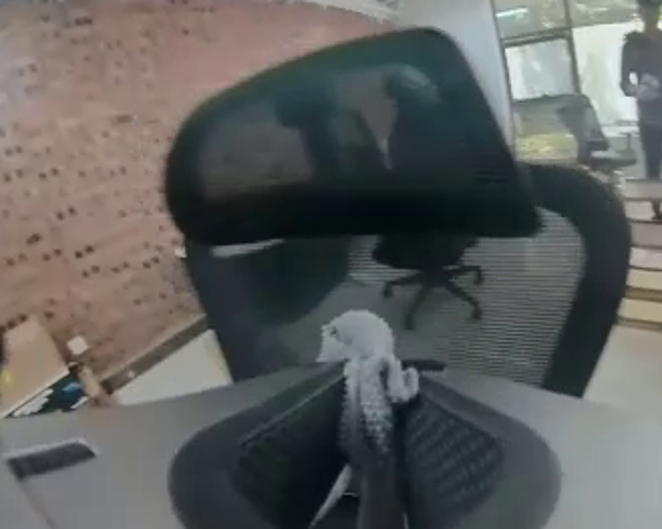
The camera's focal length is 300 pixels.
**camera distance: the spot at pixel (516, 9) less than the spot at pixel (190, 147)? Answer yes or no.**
No.

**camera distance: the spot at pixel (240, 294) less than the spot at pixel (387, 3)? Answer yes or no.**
Yes.

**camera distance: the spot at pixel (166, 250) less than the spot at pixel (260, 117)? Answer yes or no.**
No.

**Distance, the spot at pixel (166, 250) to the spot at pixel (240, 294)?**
Approx. 1.74 m.

